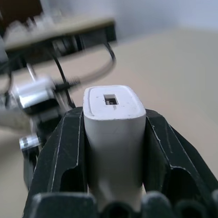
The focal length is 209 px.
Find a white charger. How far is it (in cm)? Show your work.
Position in the image: (114, 129)
Edge pixels: (88, 148), (143, 148)
Size in the image = 143 − 88 = 55 px
Actual size ≈ 1.9 cm
Distance from the camera = focal length × actual size ÷ size in the image = 209 × 1.9 ÷ 55 = 7.2 cm
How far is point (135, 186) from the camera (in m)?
0.076
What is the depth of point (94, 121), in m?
0.067
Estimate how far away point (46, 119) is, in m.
0.248
